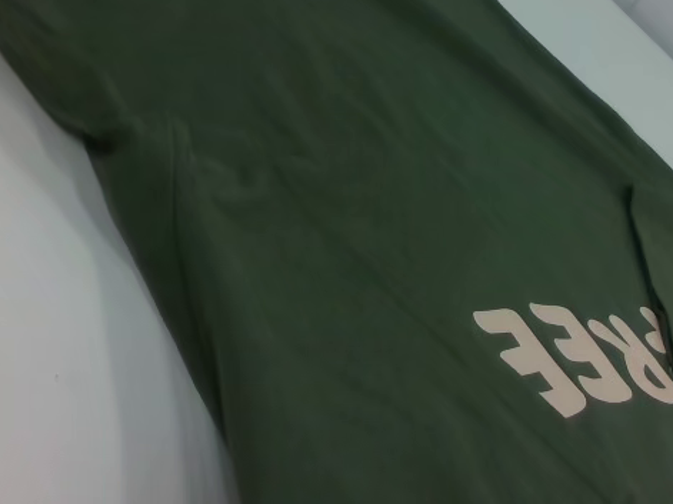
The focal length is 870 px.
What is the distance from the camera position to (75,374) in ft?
0.78

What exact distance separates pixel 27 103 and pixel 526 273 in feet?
0.77

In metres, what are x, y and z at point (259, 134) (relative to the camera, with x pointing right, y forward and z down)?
(-0.033, 0.371, -0.050)

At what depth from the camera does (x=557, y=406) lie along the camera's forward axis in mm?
347

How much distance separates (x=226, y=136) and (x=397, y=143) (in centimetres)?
11.2

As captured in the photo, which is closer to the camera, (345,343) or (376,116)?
(345,343)

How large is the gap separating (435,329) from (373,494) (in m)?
0.10

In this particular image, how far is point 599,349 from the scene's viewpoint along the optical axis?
15.72 inches

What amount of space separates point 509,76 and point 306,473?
41.0 centimetres

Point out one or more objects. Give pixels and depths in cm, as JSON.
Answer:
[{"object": "shirt", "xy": [349, 167], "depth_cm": 39.3}]

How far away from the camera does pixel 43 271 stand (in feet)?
0.84

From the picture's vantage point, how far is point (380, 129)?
0.44 meters

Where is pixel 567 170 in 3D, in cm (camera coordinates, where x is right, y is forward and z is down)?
(14.3, 54.0, -5.0)

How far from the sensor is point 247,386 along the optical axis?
0.806 ft

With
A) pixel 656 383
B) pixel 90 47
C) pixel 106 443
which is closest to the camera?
pixel 106 443

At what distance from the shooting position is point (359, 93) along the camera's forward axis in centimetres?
45.5

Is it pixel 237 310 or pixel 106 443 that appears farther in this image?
pixel 237 310

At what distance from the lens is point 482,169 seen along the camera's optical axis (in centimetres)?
47.1
